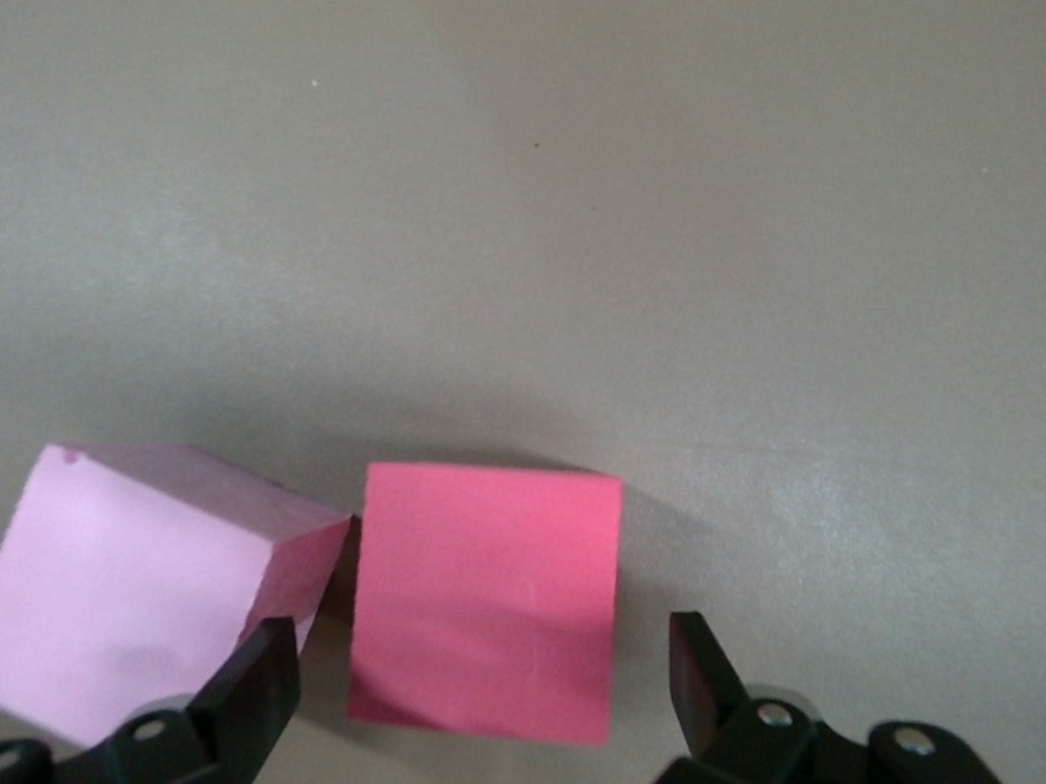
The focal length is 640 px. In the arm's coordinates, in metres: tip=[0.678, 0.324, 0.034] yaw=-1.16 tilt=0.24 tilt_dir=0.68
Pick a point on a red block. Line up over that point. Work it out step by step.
Red block: at (486, 596)
Where the gripper would land: (485, 624)
Gap right in the picture: about 0.003 m
Gap up in the picture: about 0.013 m
Picture right, in the arm's axes = (cos(yaw), sin(yaw)) = (cos(-1.16), sin(-1.16)) = (0.399, -0.917)
Picture up, in the arm's axes = (-sin(yaw), cos(yaw)) = (0.917, 0.399)
Move = gap right * picture right + gap up * picture up = 0.003 * (0.399, -0.917) + 0.013 * (0.917, 0.399) = (0.013, 0.002) m
Target = tip + move = (0.678, 0.324) + (0.013, 0.002) = (0.691, 0.326) m
Length of the move = sqrt(0.013^2 + 0.002^2) = 0.013 m
Already lined up (within 0.02 m)? 0.013 < 0.02, so yes
